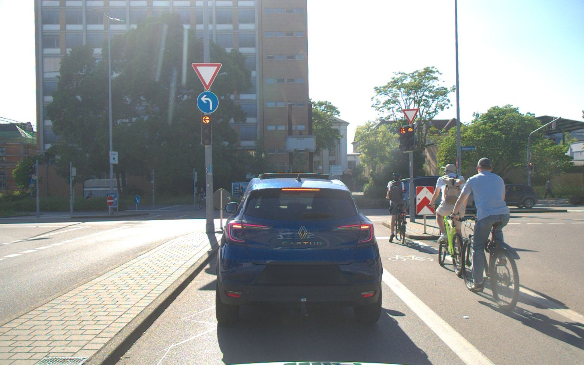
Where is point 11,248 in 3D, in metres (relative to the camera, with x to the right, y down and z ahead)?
(-7.42, 1.70, 12.77)

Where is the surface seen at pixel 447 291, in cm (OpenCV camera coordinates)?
(215, 152, 698)

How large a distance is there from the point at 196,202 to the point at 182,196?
36.2ft

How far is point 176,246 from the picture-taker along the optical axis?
419 inches

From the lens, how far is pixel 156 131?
51555 millimetres

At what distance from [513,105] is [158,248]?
4455 centimetres

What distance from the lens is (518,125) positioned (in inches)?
1633

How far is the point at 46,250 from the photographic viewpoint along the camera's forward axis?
39.2 ft

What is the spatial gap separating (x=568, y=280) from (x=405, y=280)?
2.63m

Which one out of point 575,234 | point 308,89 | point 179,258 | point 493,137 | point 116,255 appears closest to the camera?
point 179,258

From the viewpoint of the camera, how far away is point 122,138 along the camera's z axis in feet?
157

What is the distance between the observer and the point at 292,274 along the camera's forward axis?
483 cm

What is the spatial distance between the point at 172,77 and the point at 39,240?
44985 mm

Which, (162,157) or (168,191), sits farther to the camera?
(168,191)

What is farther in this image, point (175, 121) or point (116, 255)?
point (175, 121)

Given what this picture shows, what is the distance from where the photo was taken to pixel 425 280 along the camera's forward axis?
25.3ft

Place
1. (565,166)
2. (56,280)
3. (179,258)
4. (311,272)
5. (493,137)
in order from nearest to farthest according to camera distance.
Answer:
(311,272), (56,280), (179,258), (493,137), (565,166)

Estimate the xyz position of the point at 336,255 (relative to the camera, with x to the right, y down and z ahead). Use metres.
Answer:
(0.40, 0.71, 4.86)

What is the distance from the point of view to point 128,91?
49.1m

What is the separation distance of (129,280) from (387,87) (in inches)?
2580

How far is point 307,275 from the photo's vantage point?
4.98 m

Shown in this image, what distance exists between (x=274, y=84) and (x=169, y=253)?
235 ft

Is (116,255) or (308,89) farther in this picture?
(308,89)
